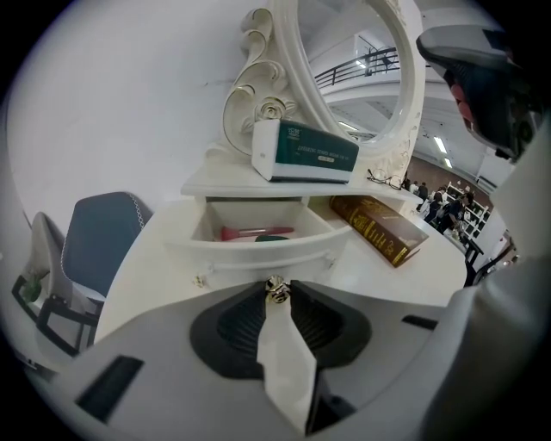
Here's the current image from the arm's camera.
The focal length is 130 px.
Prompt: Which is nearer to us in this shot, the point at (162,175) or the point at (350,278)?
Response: point at (350,278)

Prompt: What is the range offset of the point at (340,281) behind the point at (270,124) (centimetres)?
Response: 2.7

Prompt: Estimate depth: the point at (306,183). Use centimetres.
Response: 18.1

